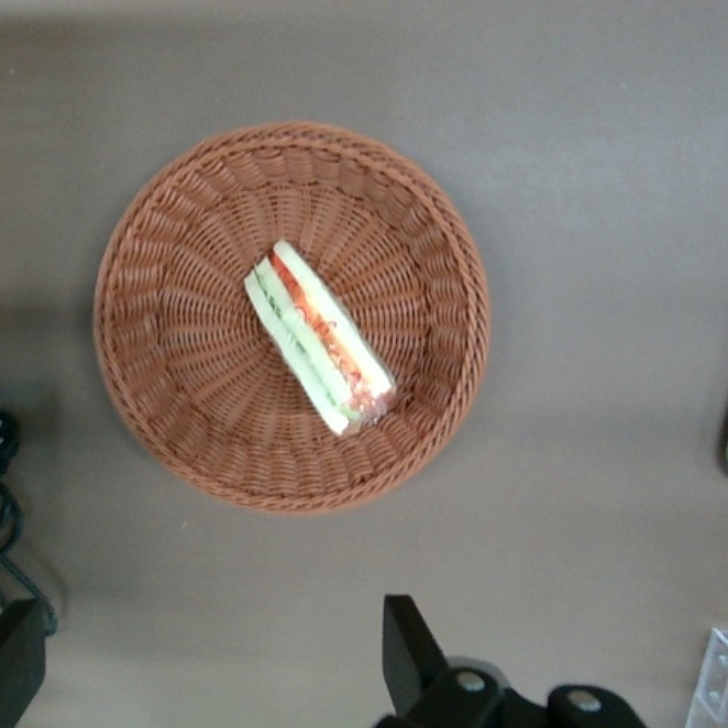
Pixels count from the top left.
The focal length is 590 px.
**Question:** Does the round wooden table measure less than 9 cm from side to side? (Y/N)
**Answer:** I'd need a view that shows the round wooden table, and this one doesn't.

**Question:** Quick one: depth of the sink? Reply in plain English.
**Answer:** I can't see the sink here.

